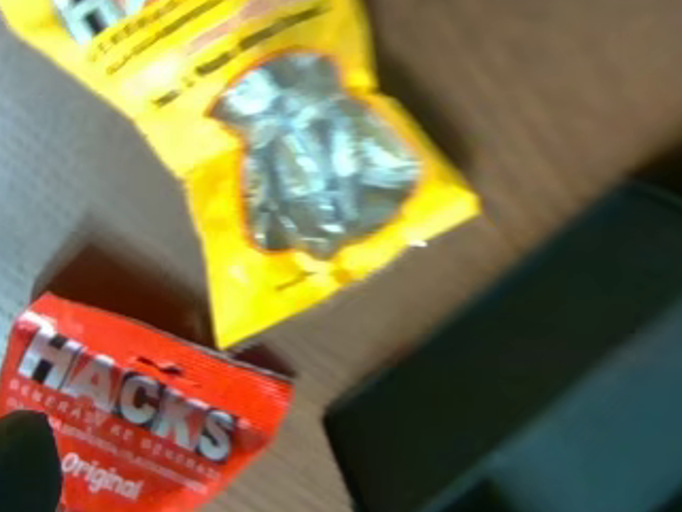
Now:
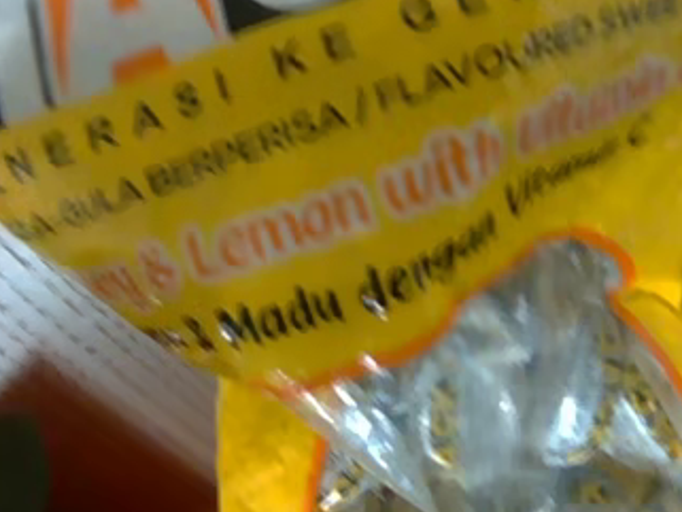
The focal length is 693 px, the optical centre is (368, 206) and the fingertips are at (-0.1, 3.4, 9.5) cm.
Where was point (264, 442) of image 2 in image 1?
[215, 188]
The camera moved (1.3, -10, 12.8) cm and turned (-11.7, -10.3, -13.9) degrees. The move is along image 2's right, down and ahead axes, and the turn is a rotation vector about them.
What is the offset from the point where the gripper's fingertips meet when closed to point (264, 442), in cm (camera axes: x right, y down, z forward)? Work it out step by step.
In image 1: (215, 188)
Lens distortion: small
With the camera's turn undone = (215, 188) rotated by (11.7, 10.3, 13.9) degrees = (365, 25)
Shift in y = 25 − 442 = -417 px
Pixels from centre = 25 − 206 = -181 px
Depth = (focal length × move down − pixels from centre × move ahead) ÷ shift = (693 × (-10) − (-181) × 12.8) ÷ (-417) = (-6930 − (-2316.8)) ÷ (-417) = -4613.2 ÷ (-417) = 11.1 cm
Right of the camera = (x − centre x) × depth ÷ focal length = (264 − 368) × 11.1 ÷ 693 = -1.7 cm
Down from the camera = (y − centre y) × depth ÷ focal length = (442 − 206) × 11.1 ÷ 693 = 3.8 cm
Offset = (right, down, depth) − fingertips = (-1.7, 3.8, 11.1) − (-0.1, 3.4, 9.5) = (-1.6, 0.4, 1.6) cm
Would closing now pinch that exact spot? maybe
